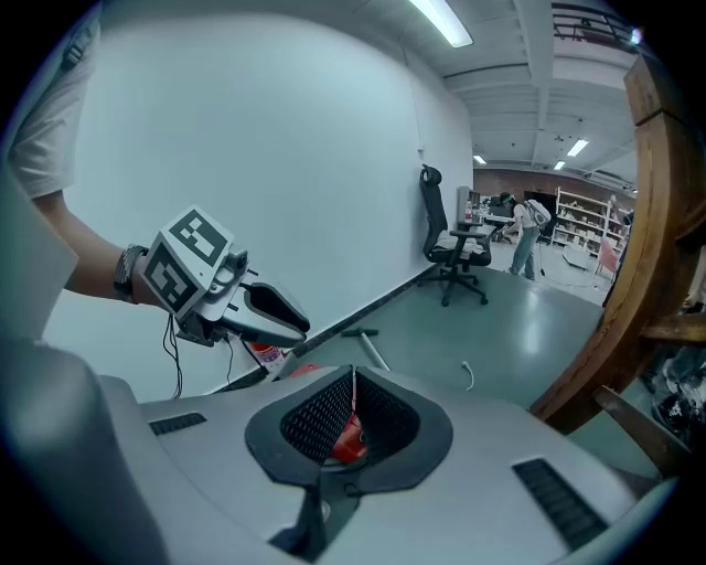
**Which is closer: the spot at pixel 258,321, the spot at pixel 478,151?**
the spot at pixel 258,321

**Identify whichever of the vacuum seen at 350,439 and the spot at pixel 279,331 lies farther from the camera.**
the vacuum seen at 350,439

**Depth reading at the spot at pixel 483,300? Round it.**
1.28 metres

**Distance from camera: which is greater, the spot at pixel 252,244 or the spot at pixel 461,259?**
the spot at pixel 461,259

**What depth does the camera see the spot at pixel 233,288 at? Round it.**
0.16 metres

